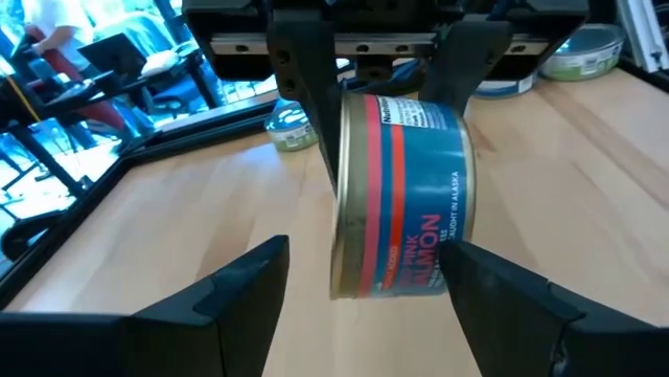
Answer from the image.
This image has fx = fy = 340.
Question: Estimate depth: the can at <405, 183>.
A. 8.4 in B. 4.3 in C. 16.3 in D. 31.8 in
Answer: B. 4.3 in

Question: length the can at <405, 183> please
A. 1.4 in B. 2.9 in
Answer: B. 2.9 in

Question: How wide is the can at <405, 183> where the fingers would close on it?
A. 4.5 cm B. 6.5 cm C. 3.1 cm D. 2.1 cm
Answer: A. 4.5 cm

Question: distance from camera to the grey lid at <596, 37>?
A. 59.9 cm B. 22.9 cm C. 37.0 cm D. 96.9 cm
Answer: C. 37.0 cm

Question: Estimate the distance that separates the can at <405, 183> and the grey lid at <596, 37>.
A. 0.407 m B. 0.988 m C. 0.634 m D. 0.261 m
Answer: A. 0.407 m

